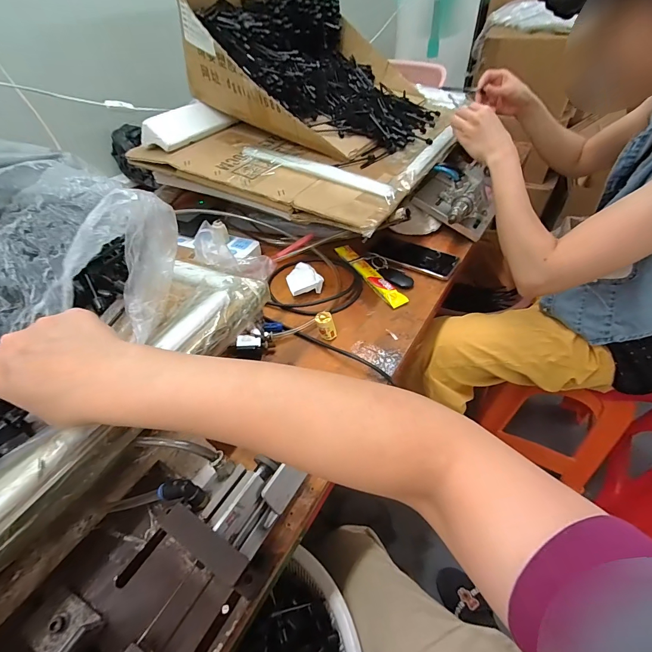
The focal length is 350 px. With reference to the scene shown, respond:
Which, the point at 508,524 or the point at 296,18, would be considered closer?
the point at 508,524

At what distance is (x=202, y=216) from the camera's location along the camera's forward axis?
69.5 centimetres

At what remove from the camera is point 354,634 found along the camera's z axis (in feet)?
1.383

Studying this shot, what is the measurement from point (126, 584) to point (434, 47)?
167.7cm

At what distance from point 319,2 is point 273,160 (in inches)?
18.91

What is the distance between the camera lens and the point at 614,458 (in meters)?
0.911

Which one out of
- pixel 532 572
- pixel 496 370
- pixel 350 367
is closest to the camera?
pixel 532 572

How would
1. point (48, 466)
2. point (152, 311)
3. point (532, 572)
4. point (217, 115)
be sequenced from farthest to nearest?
point (217, 115) > point (152, 311) > point (48, 466) > point (532, 572)

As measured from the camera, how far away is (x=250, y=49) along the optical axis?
675 mm

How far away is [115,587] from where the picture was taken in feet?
0.923

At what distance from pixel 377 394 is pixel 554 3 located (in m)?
0.678

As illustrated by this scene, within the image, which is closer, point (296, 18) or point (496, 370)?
point (496, 370)

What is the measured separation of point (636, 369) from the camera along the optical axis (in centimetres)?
62.8

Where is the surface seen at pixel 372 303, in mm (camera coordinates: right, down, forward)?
(78, -38, 585)

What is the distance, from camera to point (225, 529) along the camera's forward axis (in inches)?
10.68

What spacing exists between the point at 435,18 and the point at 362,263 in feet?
3.885

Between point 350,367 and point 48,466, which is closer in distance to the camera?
point 48,466

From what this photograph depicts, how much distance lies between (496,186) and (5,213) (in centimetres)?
66.6

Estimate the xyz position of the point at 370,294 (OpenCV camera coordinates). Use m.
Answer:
(0.078, -0.055, 0.599)

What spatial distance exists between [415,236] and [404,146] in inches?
7.28

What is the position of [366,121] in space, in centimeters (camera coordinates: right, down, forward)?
(8.4, -42.8, 72.1)

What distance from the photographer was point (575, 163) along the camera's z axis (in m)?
0.824

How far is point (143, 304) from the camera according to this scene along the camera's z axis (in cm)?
32.4
